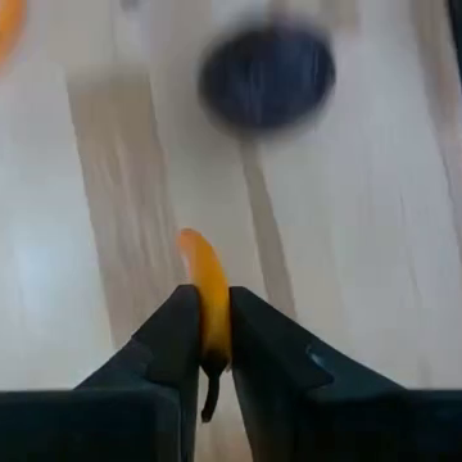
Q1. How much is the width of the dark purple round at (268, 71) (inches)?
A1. 2.4in.

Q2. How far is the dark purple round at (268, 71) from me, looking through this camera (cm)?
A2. 18.5cm.

